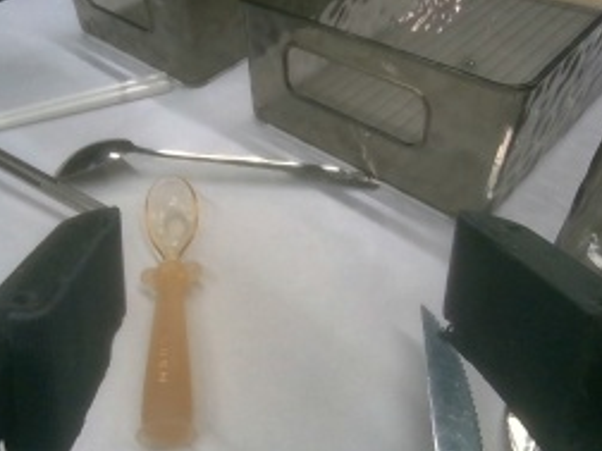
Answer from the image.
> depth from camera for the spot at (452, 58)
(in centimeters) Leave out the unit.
35.8
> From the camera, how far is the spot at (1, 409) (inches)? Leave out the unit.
2.5
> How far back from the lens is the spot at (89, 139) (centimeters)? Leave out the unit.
31.0
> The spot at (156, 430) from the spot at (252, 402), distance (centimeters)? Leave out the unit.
3.7
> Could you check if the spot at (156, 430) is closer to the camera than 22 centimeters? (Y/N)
Y
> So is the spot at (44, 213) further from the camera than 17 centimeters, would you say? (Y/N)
Y
